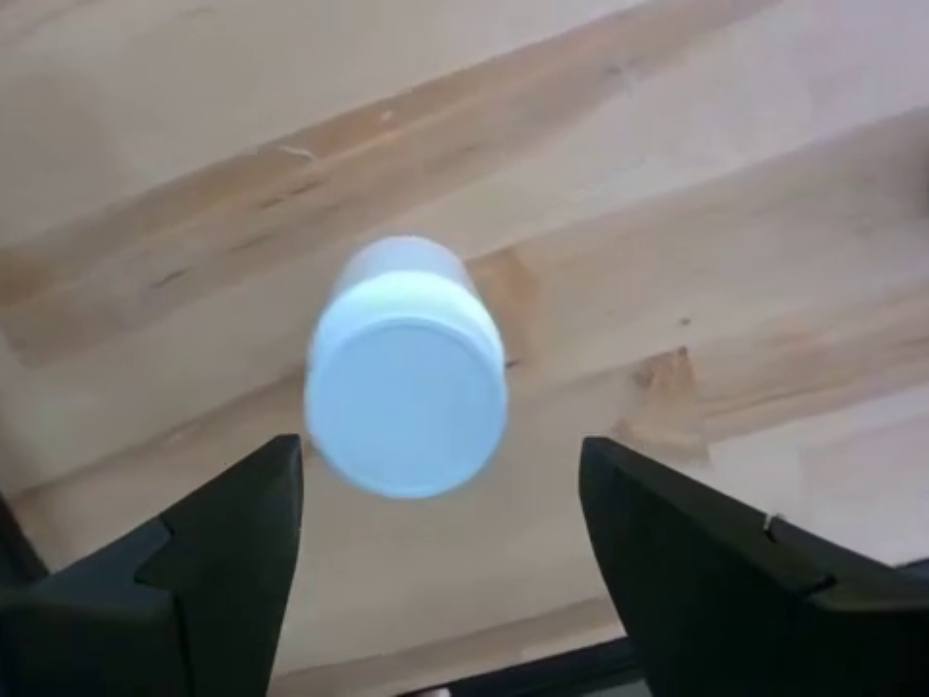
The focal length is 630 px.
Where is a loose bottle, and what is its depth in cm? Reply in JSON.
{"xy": [405, 393], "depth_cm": 10.5}
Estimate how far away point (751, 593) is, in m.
0.063
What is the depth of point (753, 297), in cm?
16.8
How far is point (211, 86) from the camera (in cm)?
15.4
